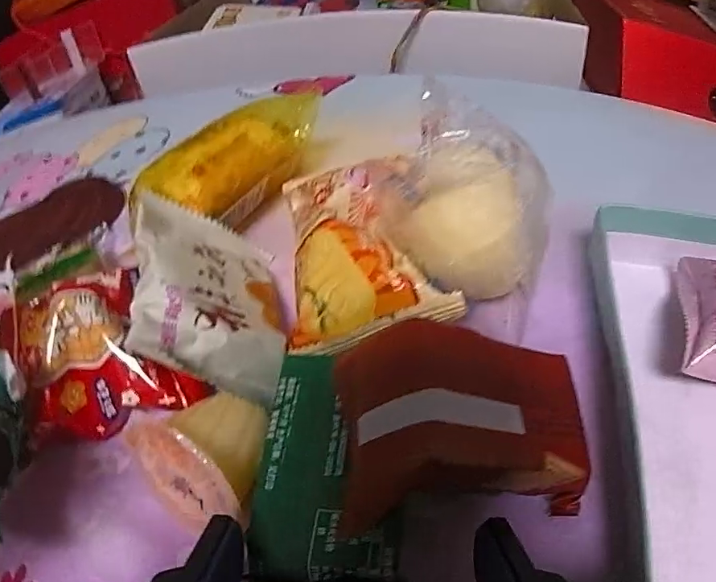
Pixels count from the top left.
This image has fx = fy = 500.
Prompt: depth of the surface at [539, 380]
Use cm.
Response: 13.4 centimetres.

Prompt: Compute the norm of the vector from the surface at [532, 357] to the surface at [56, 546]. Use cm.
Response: 17.4 centimetres.

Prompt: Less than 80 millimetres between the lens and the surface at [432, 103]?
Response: Nope.

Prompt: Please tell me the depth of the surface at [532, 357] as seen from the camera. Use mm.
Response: 140 millimetres.

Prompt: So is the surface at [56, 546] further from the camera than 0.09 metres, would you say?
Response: Yep.

